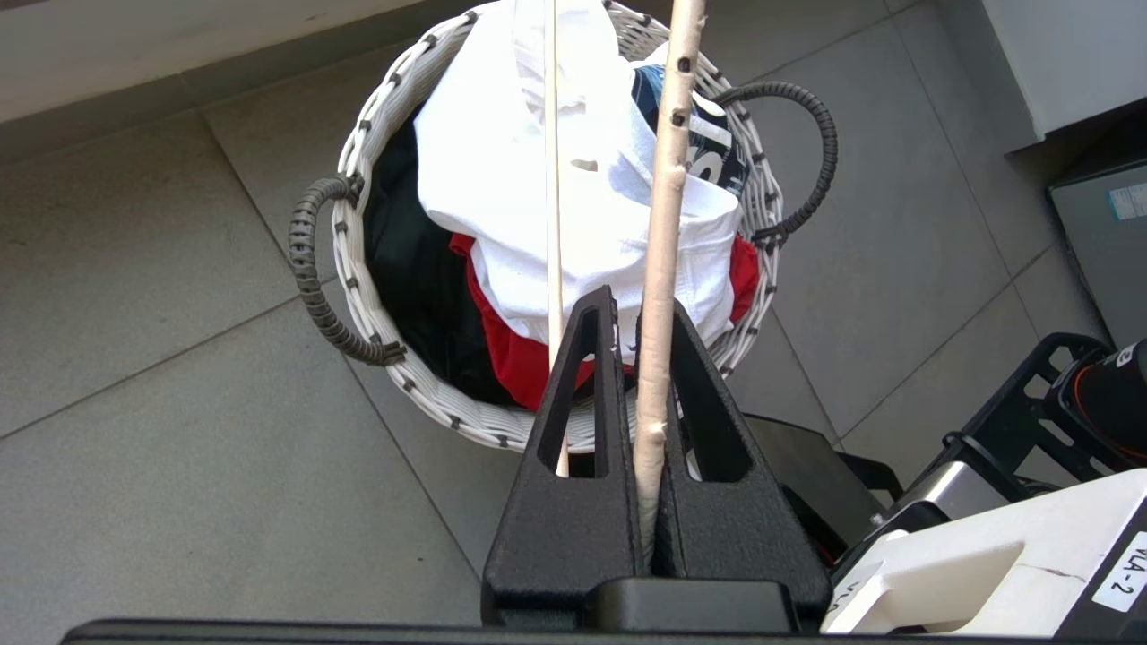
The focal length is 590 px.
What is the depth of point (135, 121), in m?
0.611
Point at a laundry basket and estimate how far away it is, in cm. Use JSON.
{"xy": [491, 424], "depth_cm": 43.9}
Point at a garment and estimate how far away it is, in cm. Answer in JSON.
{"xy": [416, 267], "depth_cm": 44.4}
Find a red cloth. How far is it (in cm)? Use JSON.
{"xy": [520, 355], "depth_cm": 44.6}
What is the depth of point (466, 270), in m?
0.450
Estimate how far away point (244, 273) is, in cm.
65.2
